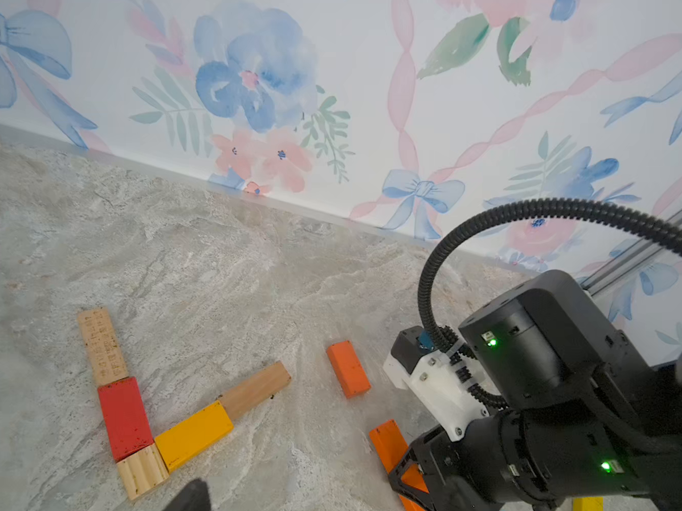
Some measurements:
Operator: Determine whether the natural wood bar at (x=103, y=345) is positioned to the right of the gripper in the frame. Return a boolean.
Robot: False
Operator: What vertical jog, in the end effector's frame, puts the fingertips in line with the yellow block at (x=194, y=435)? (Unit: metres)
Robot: Down by 0.147 m.
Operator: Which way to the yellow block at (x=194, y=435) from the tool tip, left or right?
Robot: Left.
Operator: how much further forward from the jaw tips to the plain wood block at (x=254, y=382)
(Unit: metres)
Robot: Around 0.210 m.
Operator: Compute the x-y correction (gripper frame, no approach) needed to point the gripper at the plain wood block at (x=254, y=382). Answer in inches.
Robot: Left by 3.0 in, down by 5.5 in.
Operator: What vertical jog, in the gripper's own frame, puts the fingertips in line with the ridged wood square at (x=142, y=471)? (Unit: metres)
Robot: Down by 0.149 m.
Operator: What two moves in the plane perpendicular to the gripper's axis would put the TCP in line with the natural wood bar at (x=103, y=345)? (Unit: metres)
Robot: Left by 0.205 m, down by 0.088 m.
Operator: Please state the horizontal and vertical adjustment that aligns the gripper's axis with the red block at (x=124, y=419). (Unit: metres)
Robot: Left by 0.171 m, down by 0.125 m.
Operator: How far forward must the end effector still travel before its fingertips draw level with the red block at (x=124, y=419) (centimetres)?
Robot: Around 15.0 cm.
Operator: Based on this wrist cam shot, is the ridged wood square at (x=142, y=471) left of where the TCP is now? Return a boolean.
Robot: True
